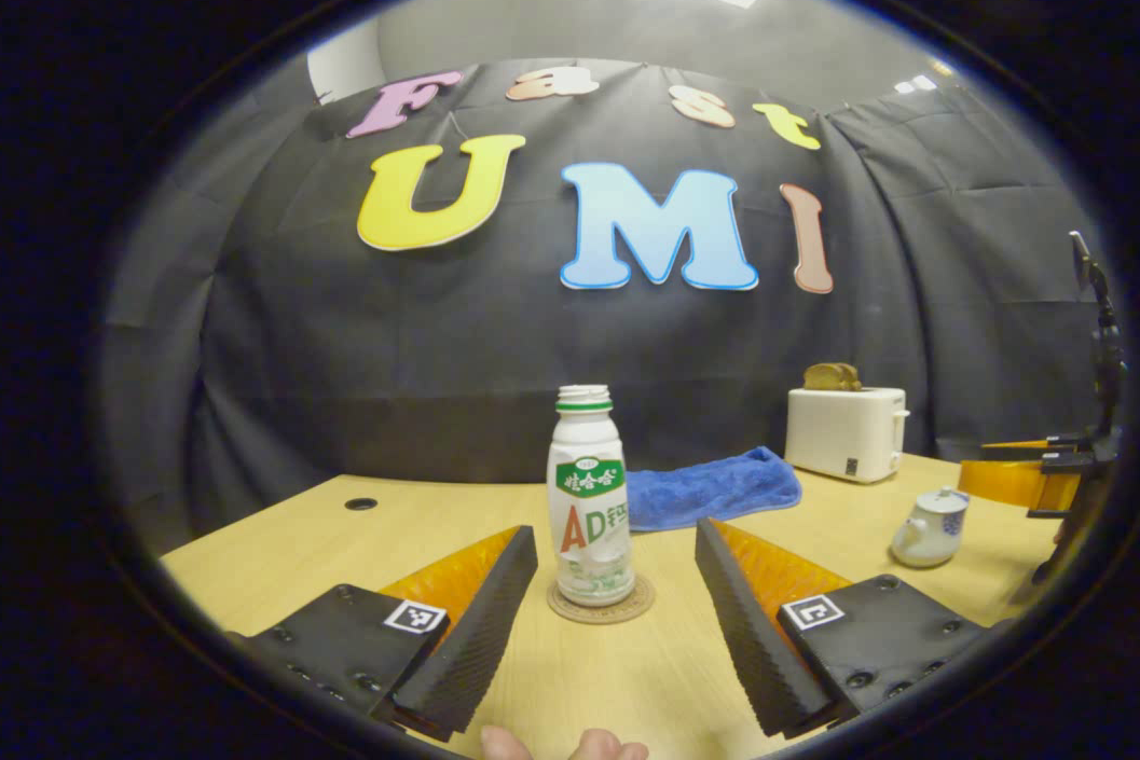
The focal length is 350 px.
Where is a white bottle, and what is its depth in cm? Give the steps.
Position in the image: (589, 497)
Edge pixels: (547, 498), (627, 493)
Apparent size = sqrt((627 - 547)^2 + (498 - 493)^2) = 80 px
True size ≈ 5.8 cm
Distance = focal length * true size / apparent size = 350 * 5.8 / 80 = 25.4 cm
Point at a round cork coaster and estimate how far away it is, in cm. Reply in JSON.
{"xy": [602, 605], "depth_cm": 24.5}
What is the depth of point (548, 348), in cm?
59.9
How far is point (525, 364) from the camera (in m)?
0.594
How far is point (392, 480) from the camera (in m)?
0.569
